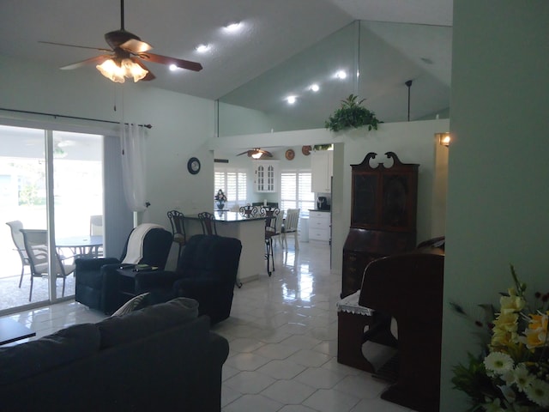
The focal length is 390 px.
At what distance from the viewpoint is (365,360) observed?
3.23m

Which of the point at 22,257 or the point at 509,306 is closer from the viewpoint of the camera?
the point at 509,306

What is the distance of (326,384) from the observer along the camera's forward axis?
299cm

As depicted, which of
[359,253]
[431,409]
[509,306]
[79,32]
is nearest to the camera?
[509,306]

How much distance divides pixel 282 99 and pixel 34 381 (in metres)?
5.89

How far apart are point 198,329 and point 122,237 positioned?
4022 mm

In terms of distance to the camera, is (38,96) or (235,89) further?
(235,89)

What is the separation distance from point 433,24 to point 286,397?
4681 millimetres

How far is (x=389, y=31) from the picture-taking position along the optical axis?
5.48 meters

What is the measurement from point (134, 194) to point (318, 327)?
10.6 feet

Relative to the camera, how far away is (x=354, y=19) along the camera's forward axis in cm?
561

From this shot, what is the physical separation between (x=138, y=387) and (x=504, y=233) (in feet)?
6.02

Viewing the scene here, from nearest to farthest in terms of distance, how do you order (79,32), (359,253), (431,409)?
(431,409), (79,32), (359,253)

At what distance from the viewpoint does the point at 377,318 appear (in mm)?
3535

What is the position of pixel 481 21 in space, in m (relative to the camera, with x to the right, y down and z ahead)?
(0.94, -0.84, 1.79)

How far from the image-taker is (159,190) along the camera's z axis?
6.32 metres

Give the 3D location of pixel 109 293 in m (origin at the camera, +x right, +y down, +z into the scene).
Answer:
(-1.87, 1.00, 4.47)

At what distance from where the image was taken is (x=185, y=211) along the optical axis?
6.78 m

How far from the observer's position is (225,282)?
162 inches

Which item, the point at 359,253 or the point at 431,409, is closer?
the point at 431,409

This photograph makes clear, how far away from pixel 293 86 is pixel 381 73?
1.47 metres

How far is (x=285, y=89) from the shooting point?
21.8 ft

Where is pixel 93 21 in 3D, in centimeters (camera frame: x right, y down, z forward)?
(-189, -192, 410)
